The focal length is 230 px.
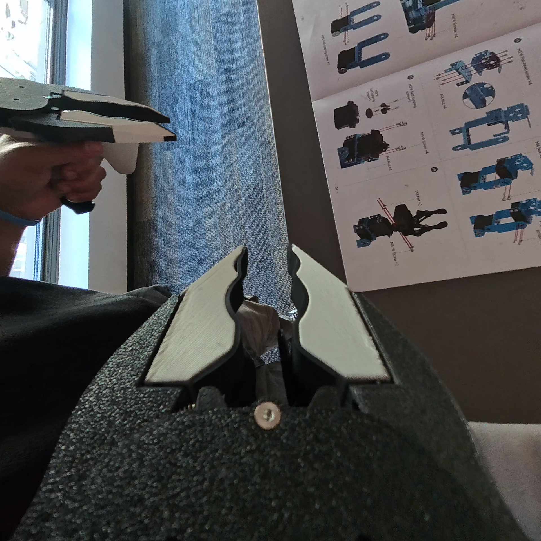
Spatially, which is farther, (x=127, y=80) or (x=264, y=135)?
(x=127, y=80)

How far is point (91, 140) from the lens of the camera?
8.76 inches

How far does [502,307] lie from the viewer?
183mm

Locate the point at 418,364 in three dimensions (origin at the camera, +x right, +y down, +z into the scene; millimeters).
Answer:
(43, 27, 66)

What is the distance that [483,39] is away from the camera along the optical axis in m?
0.208

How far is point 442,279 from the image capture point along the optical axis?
196 millimetres

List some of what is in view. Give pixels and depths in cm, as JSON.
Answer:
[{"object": "open instruction booklet", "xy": [439, 146], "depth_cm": 20.8}]

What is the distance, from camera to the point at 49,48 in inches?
61.19

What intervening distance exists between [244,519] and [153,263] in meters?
1.745

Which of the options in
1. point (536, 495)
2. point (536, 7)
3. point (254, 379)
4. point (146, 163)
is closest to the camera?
point (536, 495)

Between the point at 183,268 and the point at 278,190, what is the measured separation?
80.3 centimetres

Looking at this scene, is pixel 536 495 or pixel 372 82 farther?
pixel 372 82

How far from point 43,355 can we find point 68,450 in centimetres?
19.4

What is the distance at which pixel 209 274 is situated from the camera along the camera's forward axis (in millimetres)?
106

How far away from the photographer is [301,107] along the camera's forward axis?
0.827 feet

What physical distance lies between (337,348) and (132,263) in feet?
6.072

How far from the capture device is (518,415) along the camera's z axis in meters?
0.171

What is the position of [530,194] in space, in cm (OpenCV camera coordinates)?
(21.4, -6.2, 18.7)
